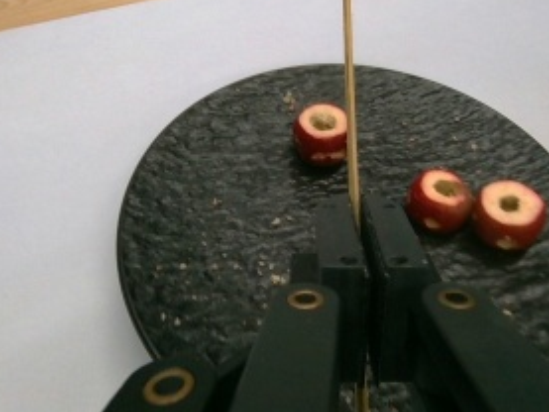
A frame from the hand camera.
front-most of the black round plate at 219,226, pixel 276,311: Pixel 276,311
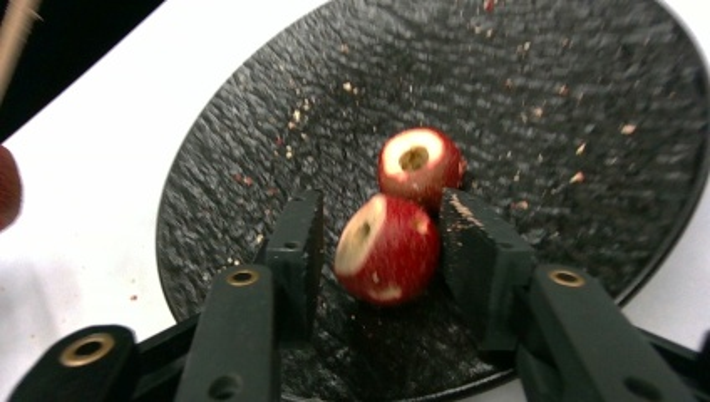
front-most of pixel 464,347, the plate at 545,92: Pixel 464,347
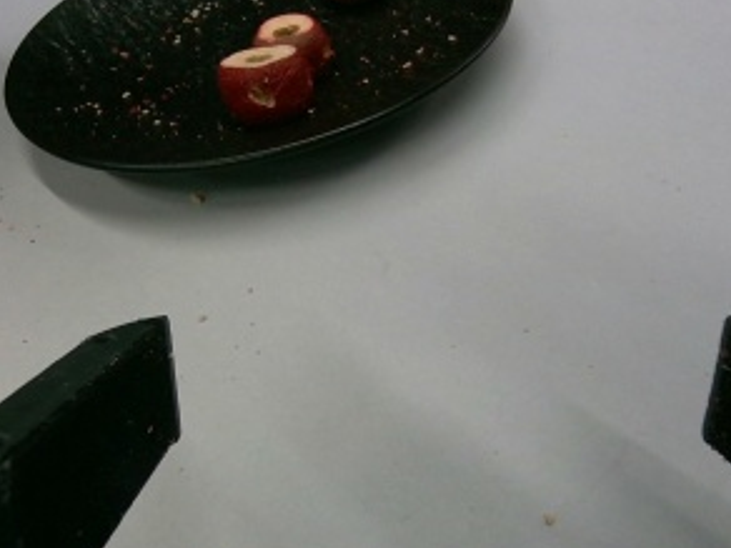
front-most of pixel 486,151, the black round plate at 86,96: Pixel 486,151
